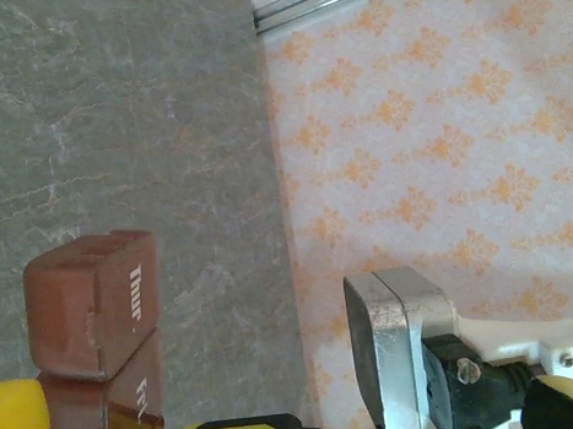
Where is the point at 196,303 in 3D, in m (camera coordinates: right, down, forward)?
(-0.080, 0.080, 0.428)

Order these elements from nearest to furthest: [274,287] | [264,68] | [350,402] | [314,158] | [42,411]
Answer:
[42,411] < [274,287] < [350,402] < [314,158] < [264,68]

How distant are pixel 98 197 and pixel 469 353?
30.2 cm

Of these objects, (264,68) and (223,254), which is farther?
(264,68)

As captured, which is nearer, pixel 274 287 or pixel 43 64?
pixel 43 64

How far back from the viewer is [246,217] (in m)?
0.548

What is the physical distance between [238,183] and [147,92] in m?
0.157

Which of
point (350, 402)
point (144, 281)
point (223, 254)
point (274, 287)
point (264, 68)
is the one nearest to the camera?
point (144, 281)

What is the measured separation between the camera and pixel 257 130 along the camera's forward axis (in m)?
0.624

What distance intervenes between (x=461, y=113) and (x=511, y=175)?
103 mm

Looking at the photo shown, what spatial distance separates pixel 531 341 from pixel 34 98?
1.058ft

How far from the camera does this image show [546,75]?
0.599 meters

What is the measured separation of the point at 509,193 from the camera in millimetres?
602

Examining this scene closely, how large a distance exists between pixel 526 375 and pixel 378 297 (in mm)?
39

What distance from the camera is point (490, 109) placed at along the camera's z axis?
2.044ft

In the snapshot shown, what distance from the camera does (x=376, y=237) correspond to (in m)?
0.666

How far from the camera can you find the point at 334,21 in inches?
28.61

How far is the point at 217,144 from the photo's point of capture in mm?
525

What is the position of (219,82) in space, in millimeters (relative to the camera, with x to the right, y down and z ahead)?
(-78, -152, 559)

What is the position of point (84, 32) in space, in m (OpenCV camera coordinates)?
(-0.158, -0.142, 0.373)

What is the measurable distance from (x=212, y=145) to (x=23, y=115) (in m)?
0.228

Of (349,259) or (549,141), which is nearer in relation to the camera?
(549,141)

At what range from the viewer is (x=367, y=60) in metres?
0.699
